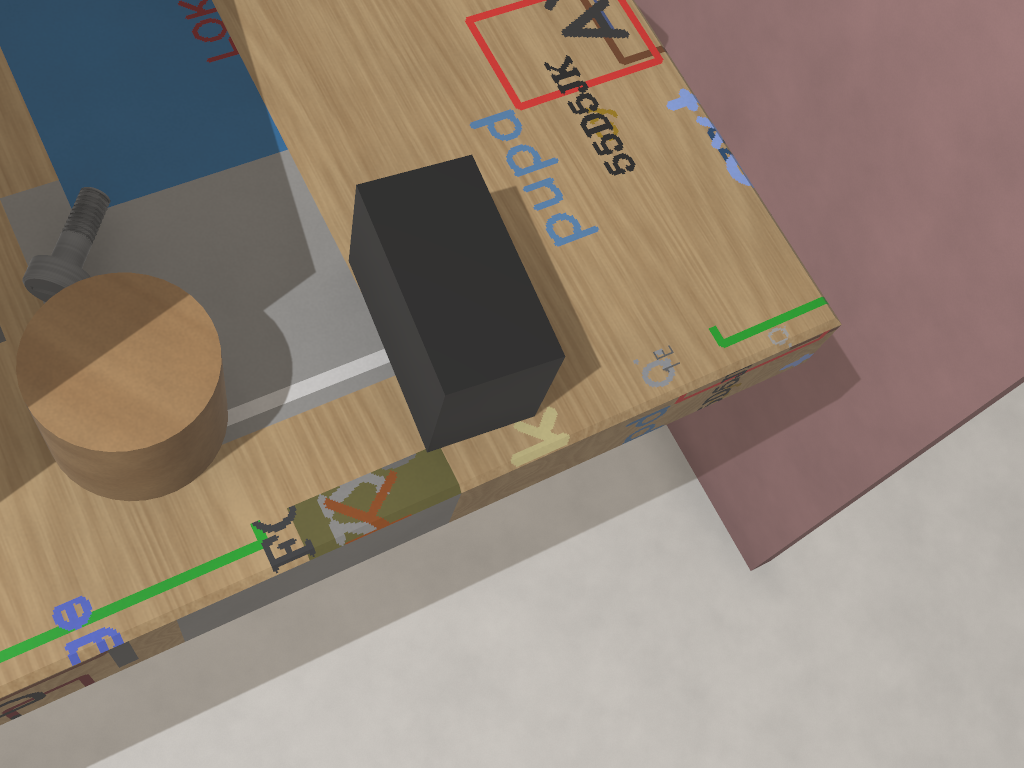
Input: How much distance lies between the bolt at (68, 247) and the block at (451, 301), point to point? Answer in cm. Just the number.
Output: 9.7
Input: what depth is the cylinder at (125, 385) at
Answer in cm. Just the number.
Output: 25.9
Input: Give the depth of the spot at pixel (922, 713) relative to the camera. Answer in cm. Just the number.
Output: 97.2
